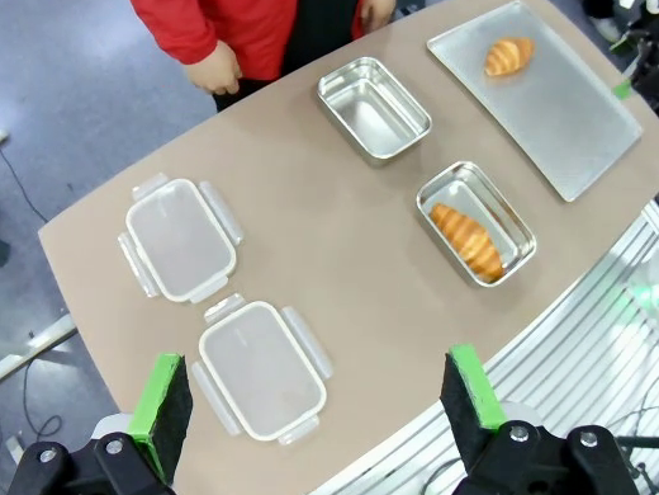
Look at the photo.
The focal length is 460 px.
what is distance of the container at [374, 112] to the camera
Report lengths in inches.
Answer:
30.9 inches from the camera.
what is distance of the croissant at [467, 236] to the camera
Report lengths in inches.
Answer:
26.4 inches from the camera.
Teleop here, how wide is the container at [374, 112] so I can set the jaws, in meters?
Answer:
Close to 0.182 meters.
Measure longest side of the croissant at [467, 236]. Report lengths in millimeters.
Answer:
I'd put the croissant at [467, 236] at 146 millimeters.
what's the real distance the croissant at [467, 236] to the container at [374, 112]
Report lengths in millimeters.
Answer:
It comes to 275 millimeters.
